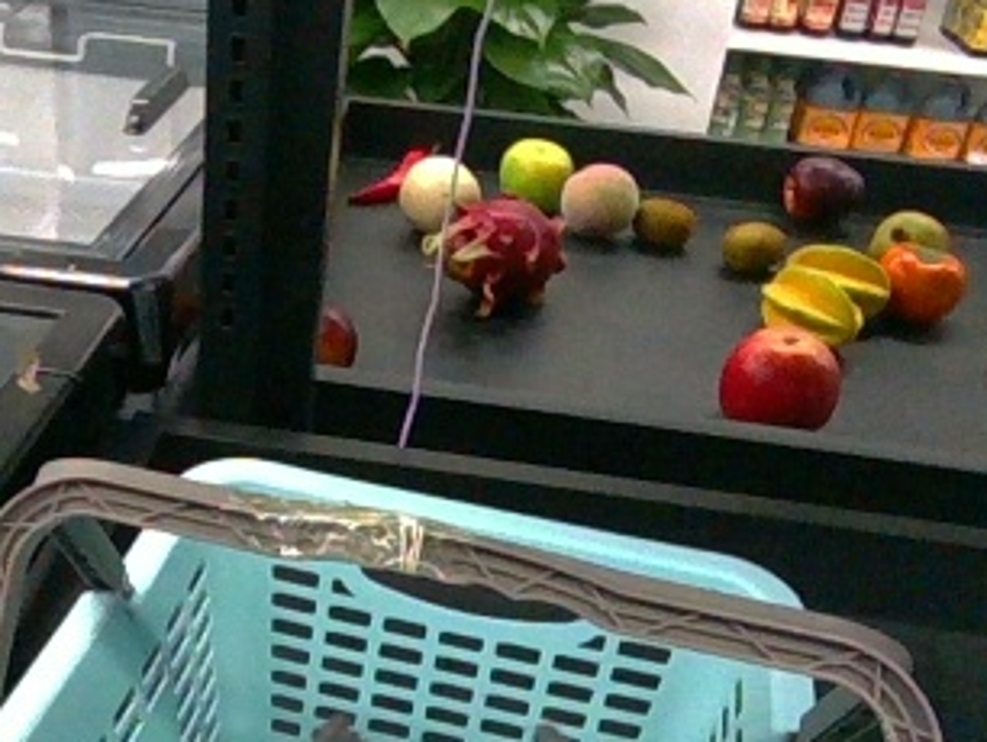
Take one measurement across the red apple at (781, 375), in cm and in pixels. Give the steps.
Physical span ≈ 9.3 cm
Edges: (724, 369), (840, 383)
Apparent span = √((840 − 724)² + (383 − 369)²) = 117 px
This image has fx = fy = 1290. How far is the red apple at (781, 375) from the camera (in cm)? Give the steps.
Depth = focal length × physical span / apparent span = 1290 × 9.3 / 117 = 102.5 cm
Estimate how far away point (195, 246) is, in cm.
93.2
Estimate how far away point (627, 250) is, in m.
1.389
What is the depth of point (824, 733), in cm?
46.3
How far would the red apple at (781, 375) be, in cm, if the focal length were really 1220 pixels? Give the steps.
Depth = focal length × physical span / apparent span = 1220 × 9.3 / 117 = 97.0 cm
